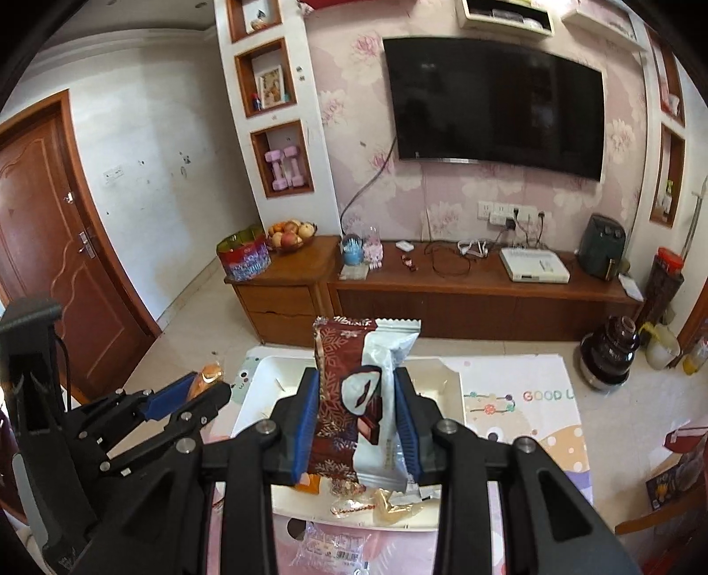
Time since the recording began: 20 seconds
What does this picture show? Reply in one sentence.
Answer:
Black robot grippers with blue fingertips are in a living room, with one holding a snack packet above a white tray on a low table.
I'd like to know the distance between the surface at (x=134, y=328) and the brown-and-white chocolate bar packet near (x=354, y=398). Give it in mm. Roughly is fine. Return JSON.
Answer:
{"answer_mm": 2292}
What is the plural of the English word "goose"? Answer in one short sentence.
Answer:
The plural of "goose" is "geese".
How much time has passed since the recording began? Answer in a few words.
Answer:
20 seconds
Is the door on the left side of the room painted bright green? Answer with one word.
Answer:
No
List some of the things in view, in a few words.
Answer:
Television, wooden door, fruit bowl, pink dumbbells, white tray
